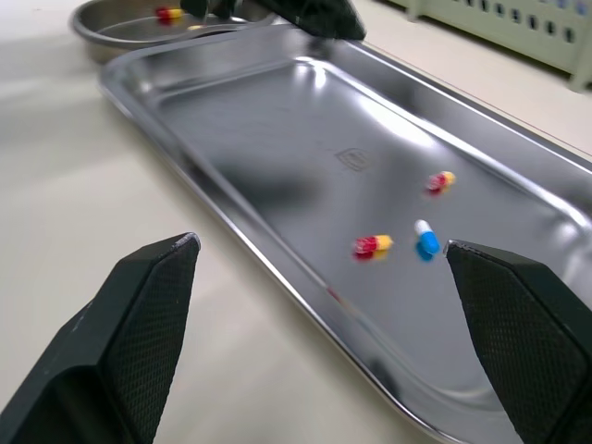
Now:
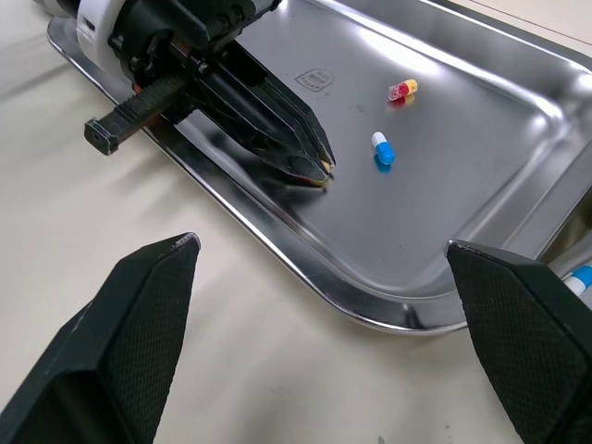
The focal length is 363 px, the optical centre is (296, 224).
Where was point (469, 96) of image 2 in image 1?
[501, 195]
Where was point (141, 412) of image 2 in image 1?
on the gripper
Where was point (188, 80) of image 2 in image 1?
moved
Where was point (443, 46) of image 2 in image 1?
[474, 144]
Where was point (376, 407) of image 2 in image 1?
out of view
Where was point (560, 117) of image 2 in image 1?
[590, 228]
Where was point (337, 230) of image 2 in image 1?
[383, 319]
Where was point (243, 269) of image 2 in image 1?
[284, 352]
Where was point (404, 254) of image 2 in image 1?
[453, 354]
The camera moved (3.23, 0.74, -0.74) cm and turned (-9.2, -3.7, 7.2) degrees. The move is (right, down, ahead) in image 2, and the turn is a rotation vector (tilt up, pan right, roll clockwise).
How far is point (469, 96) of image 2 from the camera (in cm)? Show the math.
Same point in image 1: (501, 195)
Lens distortion: small
Corrected for the turn = (501, 195) rotated by (9.2, 3.7, -7.2) degrees = (531, 103)
Shift in x = 531 - 469 = 62 px
Pixels from centre = 531 - 296 = 235 px
Depth = (focal length × move right - pixels from centre × move ahead) / shift = (363 × 3.23 - 235 × (-0.74)) / 62 = (1172.49 - (-173.9)) / 62 = 1346.39 / 62 = 21.7 cm
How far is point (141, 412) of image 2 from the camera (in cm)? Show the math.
Same point in image 1: it moves with the camera, so can't triangulate
Depth ≈ 6.6 cm
